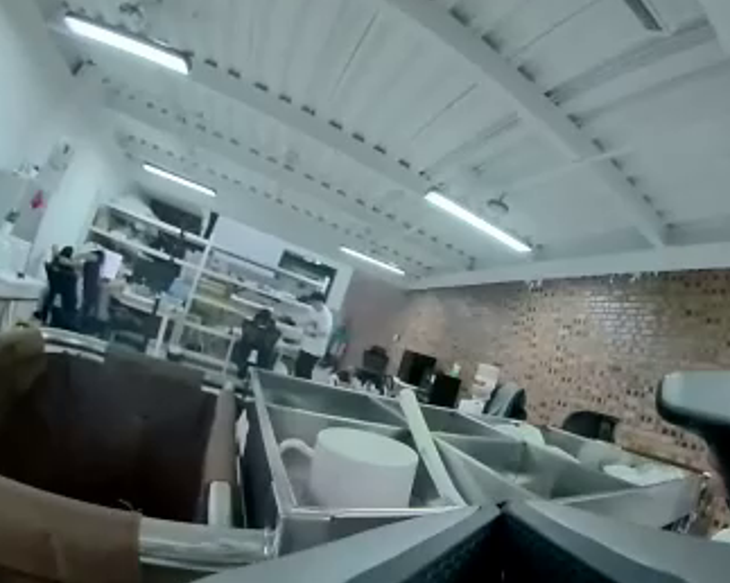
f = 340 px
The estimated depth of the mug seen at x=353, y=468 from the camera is 0.22 meters.
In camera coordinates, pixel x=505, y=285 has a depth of 4.06 meters.
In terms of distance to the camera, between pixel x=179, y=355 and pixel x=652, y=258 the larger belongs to pixel x=179, y=355.
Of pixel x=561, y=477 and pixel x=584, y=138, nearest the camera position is pixel x=561, y=477.
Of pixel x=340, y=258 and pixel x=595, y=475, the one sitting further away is pixel x=340, y=258.
